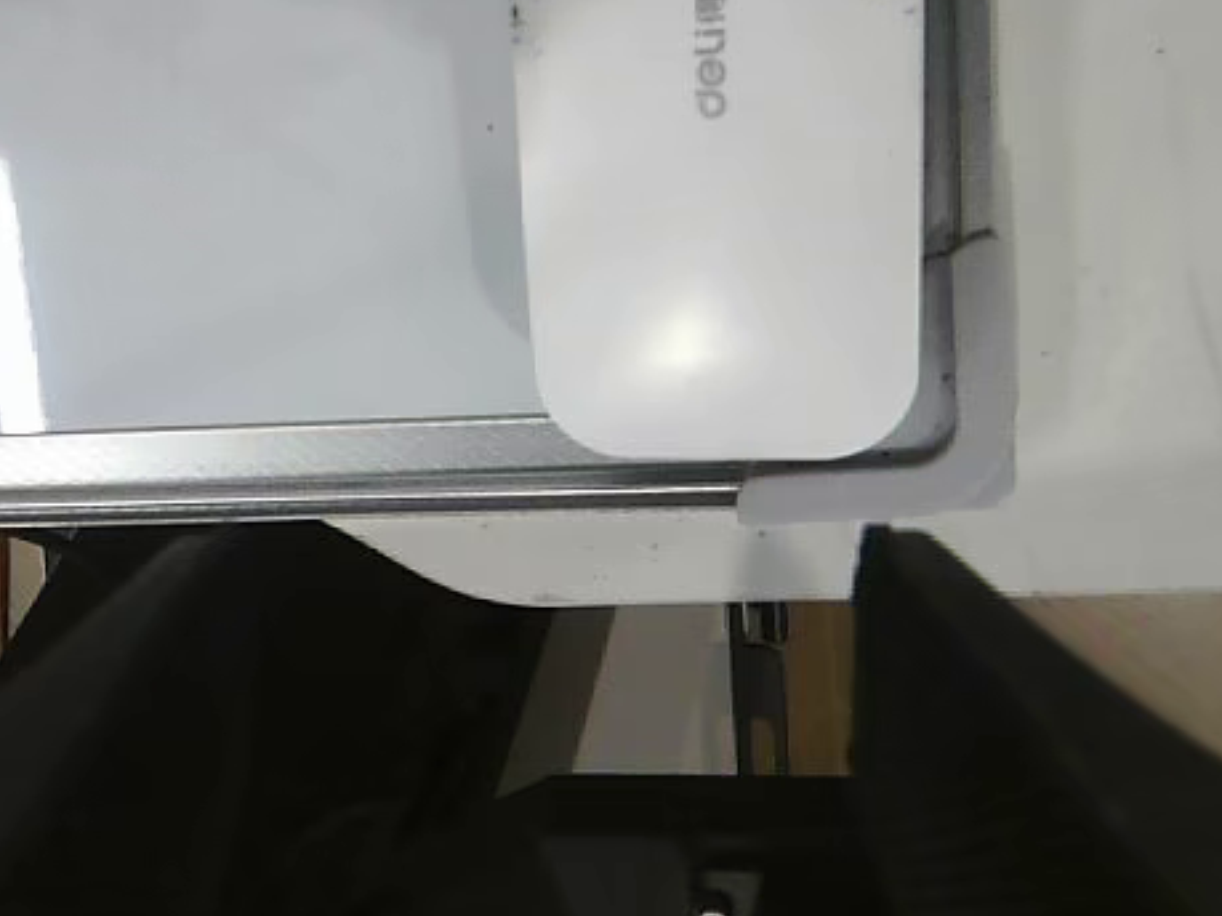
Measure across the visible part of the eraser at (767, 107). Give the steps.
True size ≈ 6.1 cm
Opposite edges: (517, 107), (922, 107)
Size in the image = 922 − 517 = 405 px
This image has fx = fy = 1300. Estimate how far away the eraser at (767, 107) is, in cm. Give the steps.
Distance = focal length × true size ÷ size in the image = 1300 × 6.1 ÷ 405 = 19.6 cm
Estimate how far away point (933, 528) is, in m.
0.245
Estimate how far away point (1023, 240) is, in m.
0.232
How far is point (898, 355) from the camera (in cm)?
20.3
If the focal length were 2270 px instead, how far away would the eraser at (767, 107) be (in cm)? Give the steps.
Distance = focal length × true size ÷ size in the image = 2270 × 6.1 ÷ 405 = 34.2 cm
